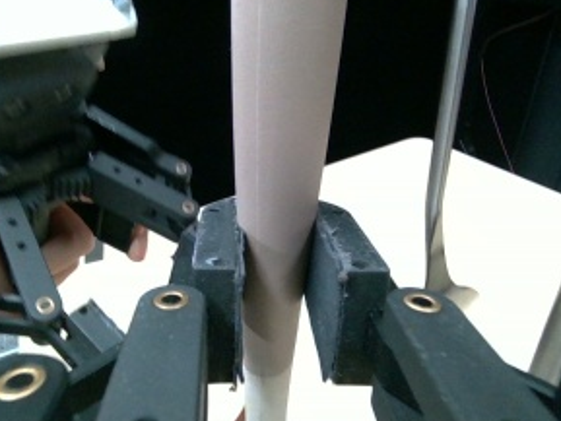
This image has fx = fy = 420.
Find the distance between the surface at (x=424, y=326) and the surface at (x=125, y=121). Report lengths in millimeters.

1057 millimeters

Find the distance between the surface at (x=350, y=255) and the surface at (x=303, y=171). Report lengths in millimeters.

18 millimeters

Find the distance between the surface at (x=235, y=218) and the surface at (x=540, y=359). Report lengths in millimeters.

125 millimeters

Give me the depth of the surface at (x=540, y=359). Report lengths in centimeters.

15.6 centimeters

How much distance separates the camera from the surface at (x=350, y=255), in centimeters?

8.2 centimeters

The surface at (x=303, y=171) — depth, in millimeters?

83 millimeters

